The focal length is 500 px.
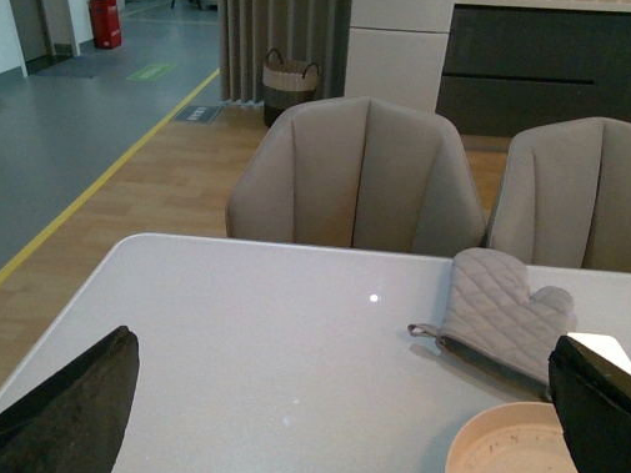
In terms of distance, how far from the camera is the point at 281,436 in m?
0.486

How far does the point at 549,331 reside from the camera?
23.62 inches

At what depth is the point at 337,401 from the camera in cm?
52.8

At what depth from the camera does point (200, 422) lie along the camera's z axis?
496 mm

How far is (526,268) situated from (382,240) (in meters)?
0.290

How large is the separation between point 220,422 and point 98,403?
0.450 meters

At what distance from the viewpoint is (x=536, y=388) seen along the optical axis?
53.4cm

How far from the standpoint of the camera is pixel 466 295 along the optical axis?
65.7 cm

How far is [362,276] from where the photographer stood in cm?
74.5

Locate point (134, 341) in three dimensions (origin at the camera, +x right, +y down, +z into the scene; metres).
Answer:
(-0.036, 0.021, 0.096)

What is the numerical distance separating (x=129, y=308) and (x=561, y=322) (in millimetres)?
551

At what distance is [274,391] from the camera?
537mm

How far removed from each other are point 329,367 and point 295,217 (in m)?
0.414

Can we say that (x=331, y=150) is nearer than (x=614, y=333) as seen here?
No

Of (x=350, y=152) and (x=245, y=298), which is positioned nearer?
(x=245, y=298)

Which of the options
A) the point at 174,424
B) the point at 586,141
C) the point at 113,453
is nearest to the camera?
the point at 113,453

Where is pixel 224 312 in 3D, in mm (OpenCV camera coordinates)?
(-121, 101, 657)

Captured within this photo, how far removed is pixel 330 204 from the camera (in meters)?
0.927

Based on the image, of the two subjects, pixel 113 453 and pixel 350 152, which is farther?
pixel 350 152

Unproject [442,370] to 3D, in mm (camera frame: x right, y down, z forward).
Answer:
(145, 153, 574)

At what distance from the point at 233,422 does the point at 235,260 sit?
0.319 m

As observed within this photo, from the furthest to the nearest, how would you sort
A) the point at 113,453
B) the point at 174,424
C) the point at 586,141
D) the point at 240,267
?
the point at 586,141 → the point at 240,267 → the point at 174,424 → the point at 113,453

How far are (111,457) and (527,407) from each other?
1.580ft
